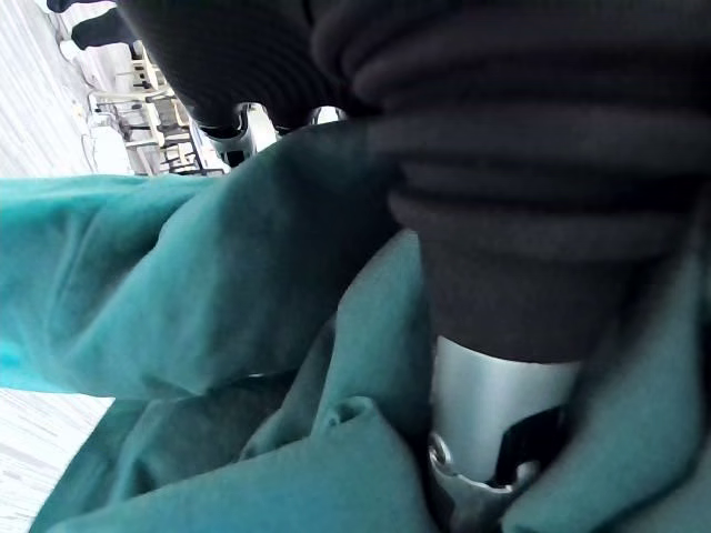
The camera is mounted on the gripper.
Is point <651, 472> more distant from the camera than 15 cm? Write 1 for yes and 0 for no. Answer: 0
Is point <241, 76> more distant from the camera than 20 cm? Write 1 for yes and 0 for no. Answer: 0
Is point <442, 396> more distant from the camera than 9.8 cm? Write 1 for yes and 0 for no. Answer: 0
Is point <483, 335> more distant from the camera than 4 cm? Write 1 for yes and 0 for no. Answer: 1
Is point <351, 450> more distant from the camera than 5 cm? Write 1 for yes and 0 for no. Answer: 1
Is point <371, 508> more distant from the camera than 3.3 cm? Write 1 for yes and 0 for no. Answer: 1
